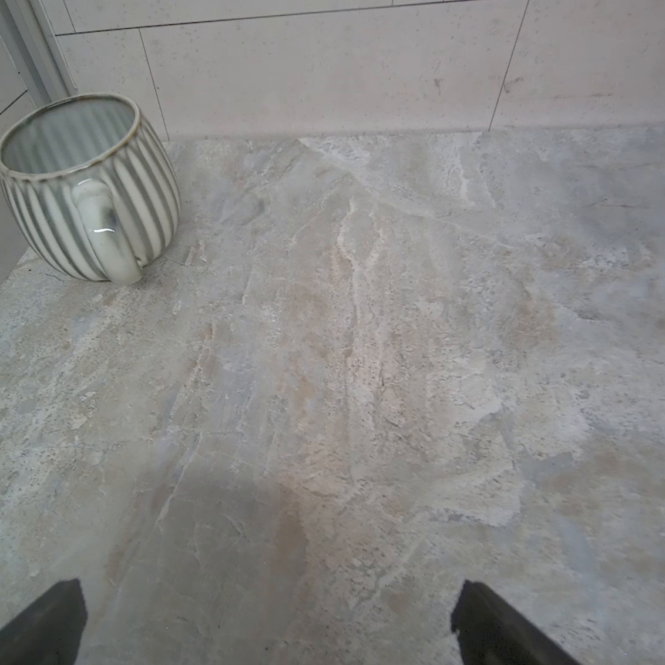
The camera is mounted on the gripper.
Along the direction of approach, how far does the striped mug at (87, 182) lie ahead of the tips? A rough figure will do. Answer in a sentence.
Answer:
For the fingertips to be even with the striped mug at (87, 182), the arm must advance 16 centimeters.
To line the tool tip up with the striped mug at (87, 182), do you move up or down in the image? Answer in a sentence.
Answer:
In the wrist camera image, pointing straight at the striped mug at (87, 182) requires the gripper to move up.
How far is the striped mug at (87, 182) displaced sideways from the gripper fingers? A rough figure will do. Answer in a sentence.
Answer:
I need to move sideways to line up with the striped mug at (87, 182), and the move is 9 centimeters left.
